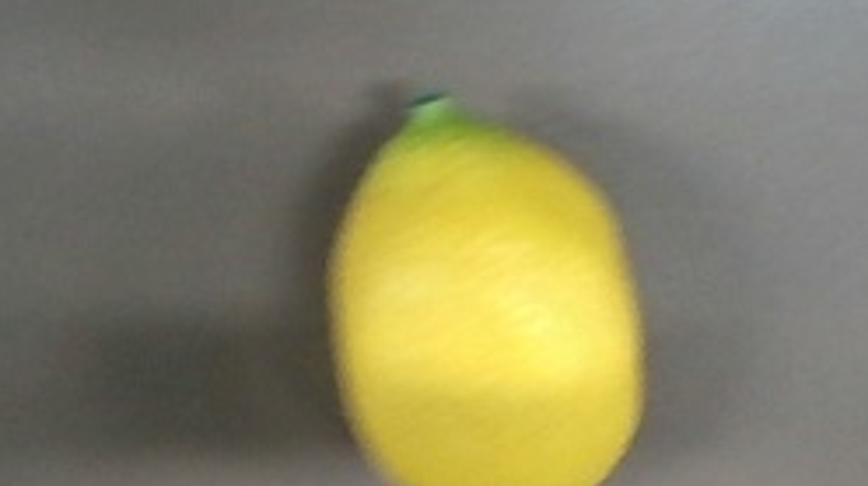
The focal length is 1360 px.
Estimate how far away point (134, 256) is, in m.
0.308
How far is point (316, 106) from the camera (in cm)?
30.0
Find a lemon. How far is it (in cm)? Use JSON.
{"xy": [484, 319], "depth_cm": 26.1}
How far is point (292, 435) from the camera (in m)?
0.319
